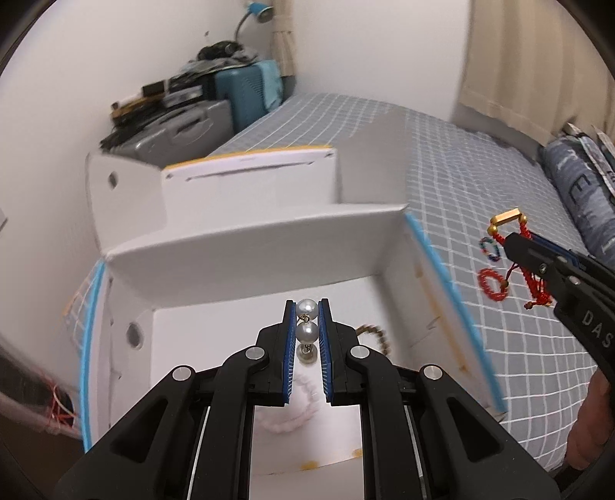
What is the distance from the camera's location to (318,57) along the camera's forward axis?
89.4 centimetres

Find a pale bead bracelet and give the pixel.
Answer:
(292, 404)

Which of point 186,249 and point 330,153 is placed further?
point 330,153

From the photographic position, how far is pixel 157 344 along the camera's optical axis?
9.67 inches

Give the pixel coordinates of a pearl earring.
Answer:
(306, 332)

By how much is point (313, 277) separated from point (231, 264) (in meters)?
0.104

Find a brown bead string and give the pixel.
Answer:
(379, 335)

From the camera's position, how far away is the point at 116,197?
22.0cm

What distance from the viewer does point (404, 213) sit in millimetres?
235

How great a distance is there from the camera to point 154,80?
0.567 meters

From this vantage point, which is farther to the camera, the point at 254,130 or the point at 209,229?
the point at 254,130

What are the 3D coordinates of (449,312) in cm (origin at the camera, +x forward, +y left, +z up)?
(17.8, -12.8, -5.4)

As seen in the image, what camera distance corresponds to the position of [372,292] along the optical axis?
0.306 meters

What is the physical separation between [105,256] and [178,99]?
2.278ft

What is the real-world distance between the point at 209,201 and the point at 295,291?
24.2cm

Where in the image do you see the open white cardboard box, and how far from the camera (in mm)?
[250,246], 228 mm

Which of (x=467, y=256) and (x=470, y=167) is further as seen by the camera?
(x=470, y=167)

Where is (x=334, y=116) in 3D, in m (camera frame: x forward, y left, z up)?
(0.861, -0.120, 0.564)

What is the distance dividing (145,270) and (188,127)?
586 mm

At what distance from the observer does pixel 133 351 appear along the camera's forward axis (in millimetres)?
202

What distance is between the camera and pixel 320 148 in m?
0.429
